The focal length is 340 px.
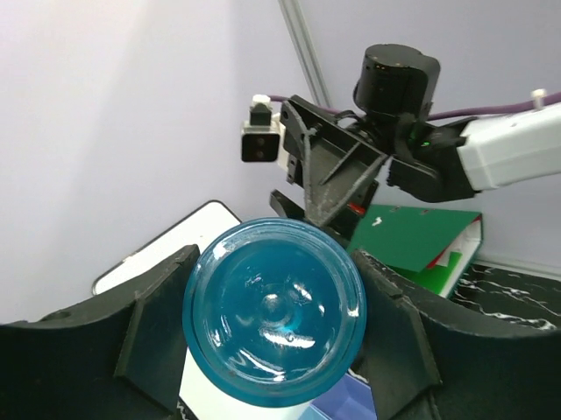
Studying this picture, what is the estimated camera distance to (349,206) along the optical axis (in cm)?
31.8

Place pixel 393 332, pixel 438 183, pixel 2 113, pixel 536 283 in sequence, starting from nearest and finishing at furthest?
pixel 393 332, pixel 438 183, pixel 2 113, pixel 536 283

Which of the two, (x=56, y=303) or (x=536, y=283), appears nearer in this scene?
(x=56, y=303)

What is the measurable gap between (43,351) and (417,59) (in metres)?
0.328

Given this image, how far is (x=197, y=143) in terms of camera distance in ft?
2.297

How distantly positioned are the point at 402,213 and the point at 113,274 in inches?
26.01

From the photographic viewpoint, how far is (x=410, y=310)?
8.9 centimetres

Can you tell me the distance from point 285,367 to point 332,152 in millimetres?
200

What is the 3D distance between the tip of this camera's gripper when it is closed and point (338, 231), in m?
0.205

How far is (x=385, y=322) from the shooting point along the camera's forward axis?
10.9cm

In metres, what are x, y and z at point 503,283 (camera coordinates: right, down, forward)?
(0.432, 0.138, 0.659)

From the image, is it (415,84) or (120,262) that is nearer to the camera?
(415,84)

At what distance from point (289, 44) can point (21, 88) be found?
0.554m

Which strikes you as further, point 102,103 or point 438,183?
point 102,103

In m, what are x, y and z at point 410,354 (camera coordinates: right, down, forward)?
(0.034, 0.037, 0.090)

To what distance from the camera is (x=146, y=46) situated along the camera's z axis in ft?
2.022

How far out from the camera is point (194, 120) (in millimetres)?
689

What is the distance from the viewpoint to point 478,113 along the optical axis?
330mm

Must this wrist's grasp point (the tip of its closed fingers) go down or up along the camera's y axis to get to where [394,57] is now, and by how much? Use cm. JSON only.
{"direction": "up", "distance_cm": 15.6}

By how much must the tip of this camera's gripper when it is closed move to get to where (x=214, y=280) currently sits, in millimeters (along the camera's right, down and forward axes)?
(-21, 4, -33)

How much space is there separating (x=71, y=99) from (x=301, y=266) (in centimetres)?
59.4

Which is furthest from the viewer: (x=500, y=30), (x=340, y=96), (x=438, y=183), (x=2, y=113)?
(x=340, y=96)

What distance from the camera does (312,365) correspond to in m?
0.113

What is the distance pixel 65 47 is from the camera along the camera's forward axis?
53.9 cm

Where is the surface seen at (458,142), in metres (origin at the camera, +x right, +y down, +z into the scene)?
(0.157, -0.063, 0.302)

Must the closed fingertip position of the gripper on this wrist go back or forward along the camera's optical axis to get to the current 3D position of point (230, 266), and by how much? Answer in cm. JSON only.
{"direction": "back", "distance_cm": 3.1}

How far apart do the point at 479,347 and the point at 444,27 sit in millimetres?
701
